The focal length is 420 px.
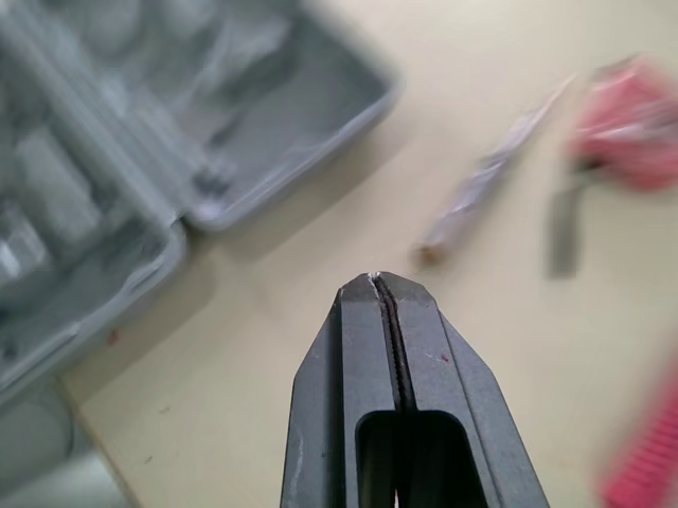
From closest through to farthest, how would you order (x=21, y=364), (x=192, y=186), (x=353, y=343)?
(x=353, y=343)
(x=21, y=364)
(x=192, y=186)

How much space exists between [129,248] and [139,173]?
0.04 meters

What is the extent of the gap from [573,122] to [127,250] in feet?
0.77

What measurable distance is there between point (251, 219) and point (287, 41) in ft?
0.35

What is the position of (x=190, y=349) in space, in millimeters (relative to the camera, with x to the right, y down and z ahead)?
(-66, 41, 184)

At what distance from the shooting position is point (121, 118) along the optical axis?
21.1cm

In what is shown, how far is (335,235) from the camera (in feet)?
0.66

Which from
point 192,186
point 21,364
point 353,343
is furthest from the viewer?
point 192,186

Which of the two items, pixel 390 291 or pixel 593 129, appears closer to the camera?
pixel 390 291

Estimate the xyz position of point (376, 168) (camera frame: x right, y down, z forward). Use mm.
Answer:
(19, -44, 209)

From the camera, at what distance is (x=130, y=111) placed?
216 mm

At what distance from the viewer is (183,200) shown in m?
0.19

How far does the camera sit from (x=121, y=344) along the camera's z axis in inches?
7.26

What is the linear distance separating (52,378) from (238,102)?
0.507ft

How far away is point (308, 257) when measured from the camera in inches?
7.74

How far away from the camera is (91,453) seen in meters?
0.17

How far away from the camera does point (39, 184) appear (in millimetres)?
194

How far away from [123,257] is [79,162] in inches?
2.19

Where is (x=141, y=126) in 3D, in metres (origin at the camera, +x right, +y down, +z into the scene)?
(-0.100, -0.066, 0.210)

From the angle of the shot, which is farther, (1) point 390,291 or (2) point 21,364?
(2) point 21,364

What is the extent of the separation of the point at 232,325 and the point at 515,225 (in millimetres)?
144

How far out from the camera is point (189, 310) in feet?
0.62
